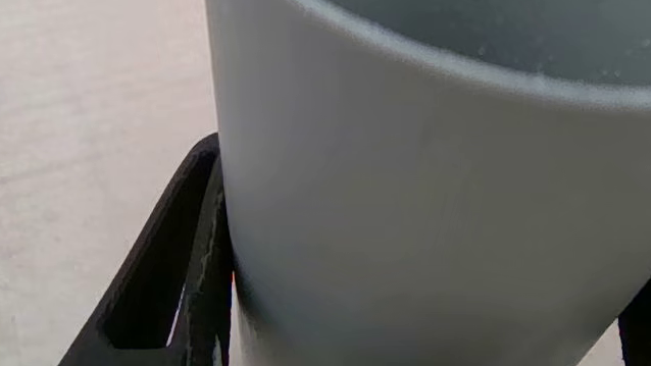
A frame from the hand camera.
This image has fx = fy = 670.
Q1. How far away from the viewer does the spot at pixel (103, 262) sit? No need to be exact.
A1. It's roughly 15 cm from the lens.

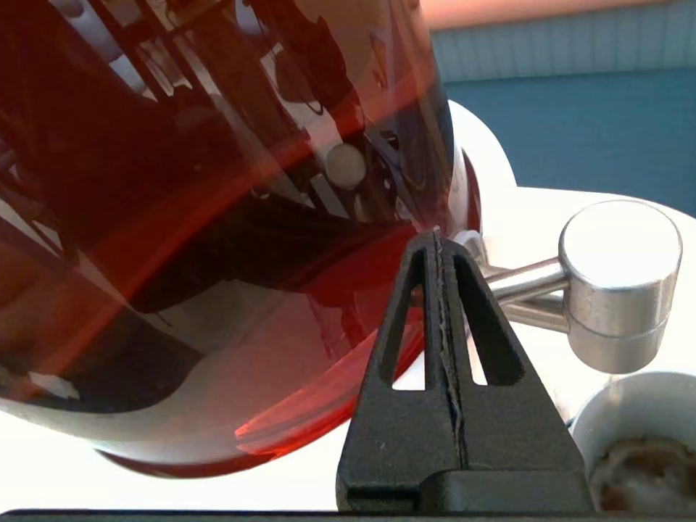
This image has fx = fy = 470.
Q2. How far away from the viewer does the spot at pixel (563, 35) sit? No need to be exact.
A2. It's roughly 99 cm from the lens.

